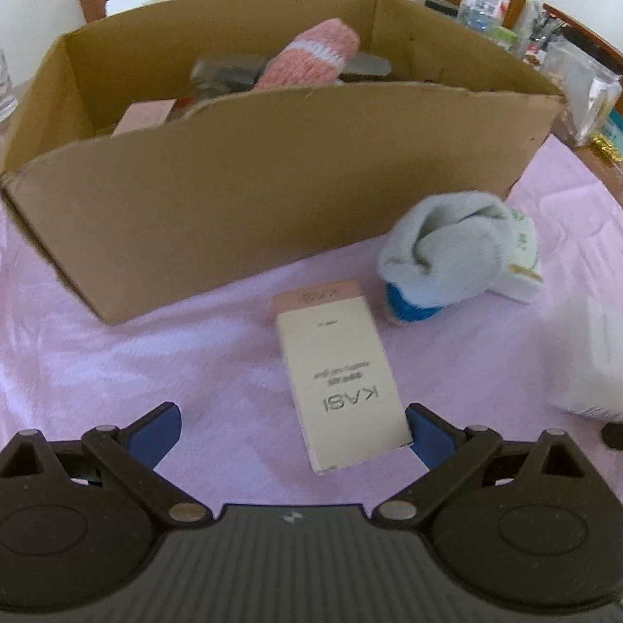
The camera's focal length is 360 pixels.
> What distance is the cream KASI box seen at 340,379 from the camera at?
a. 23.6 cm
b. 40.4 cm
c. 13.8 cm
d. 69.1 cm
c.
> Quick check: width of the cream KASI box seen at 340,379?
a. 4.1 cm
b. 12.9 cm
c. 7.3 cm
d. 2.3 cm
a.
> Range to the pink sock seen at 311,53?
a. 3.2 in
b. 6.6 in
b.
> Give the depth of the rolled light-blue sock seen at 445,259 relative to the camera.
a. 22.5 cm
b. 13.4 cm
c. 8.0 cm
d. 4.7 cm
b.
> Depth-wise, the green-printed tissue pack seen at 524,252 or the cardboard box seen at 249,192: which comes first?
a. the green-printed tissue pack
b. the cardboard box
b.
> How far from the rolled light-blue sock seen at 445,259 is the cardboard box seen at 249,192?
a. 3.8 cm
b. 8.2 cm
b.
